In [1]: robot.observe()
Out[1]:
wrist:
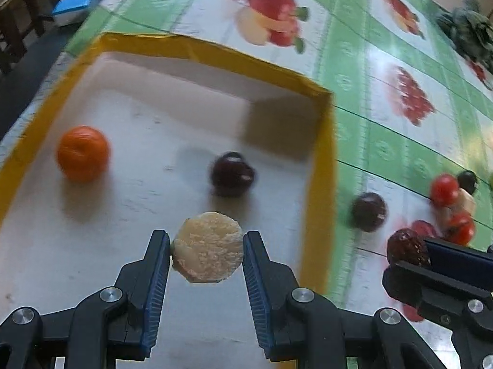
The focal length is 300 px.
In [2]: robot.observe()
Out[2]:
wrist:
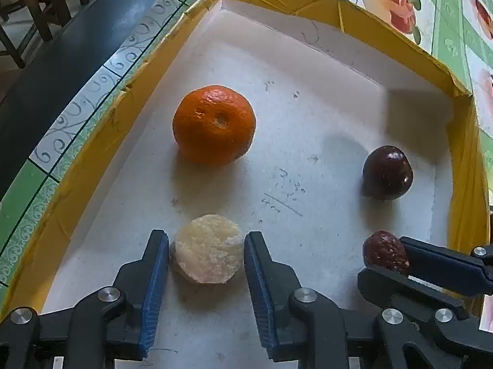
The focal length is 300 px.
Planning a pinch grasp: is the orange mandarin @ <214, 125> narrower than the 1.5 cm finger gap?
no
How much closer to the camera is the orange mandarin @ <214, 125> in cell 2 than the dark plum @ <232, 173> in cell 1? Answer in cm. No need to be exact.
6
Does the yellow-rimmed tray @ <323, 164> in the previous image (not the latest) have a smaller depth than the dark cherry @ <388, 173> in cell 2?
no
